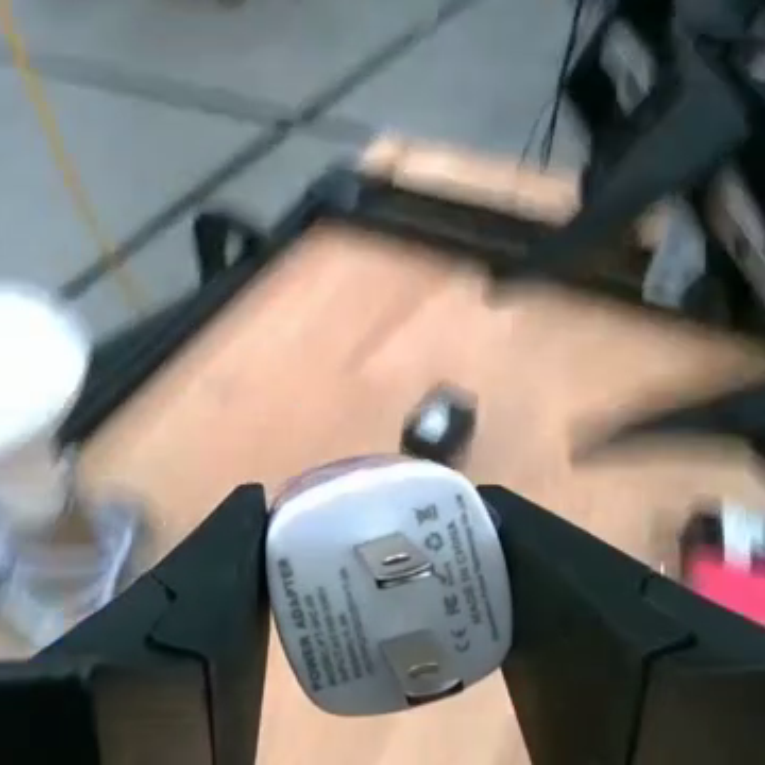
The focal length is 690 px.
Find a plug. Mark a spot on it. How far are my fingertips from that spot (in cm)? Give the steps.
Where the fingertips would meet: at (371, 509), depth ≈ 11.0 cm
Plug: at (383, 555), depth ≈ 8.4 cm
Ahead = object depth − fingertip depth = 8.4 − 11.0 = -2.6 cm
Right of the fingertips ≈ -0.1 cm
Down from the fingertips ≈ 0.1 cm
Distance = √(ahead² + right² + down²) = √((-2.6)² + (-0.1)² + 0.1²) = 2.6 cm
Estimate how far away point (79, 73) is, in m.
3.239
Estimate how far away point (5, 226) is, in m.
2.283
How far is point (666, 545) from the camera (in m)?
0.379
